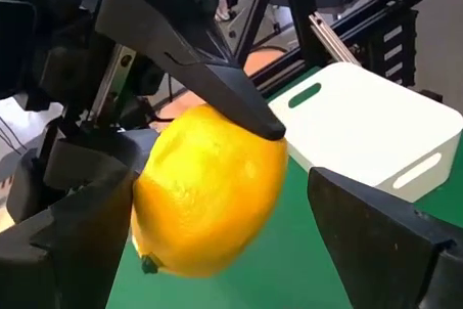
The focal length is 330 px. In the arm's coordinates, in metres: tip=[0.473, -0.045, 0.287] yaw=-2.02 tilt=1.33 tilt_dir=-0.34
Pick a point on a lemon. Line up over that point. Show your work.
Lemon: pixel (209, 191)
Where the gripper would land: (226, 186)
Error right in the image ≈ -0.002 m
Error up in the image ≈ -0.009 m
Image right, in the arm's axes = (cos(yaw), sin(yaw)) = (cos(-2.02), sin(-2.02)) = (-0.434, -0.901)
Image up, in the arm's axes = (-sin(yaw), cos(yaw)) = (0.901, -0.434)
Move = error right · image right + error up · image up = -0.002 · (-0.434, -0.901) + (-0.009) · (0.901, -0.434) = (-0.007, 0.006) m
Goal = tip + move = (0.473, -0.045) + (-0.007, 0.006) = (0.466, -0.039) m
Length of the move = √((-0.007)² + 0.006²) = 0.009 m
Lined up before moving (within 0.02 m)? 0.009 < 0.02, so yes
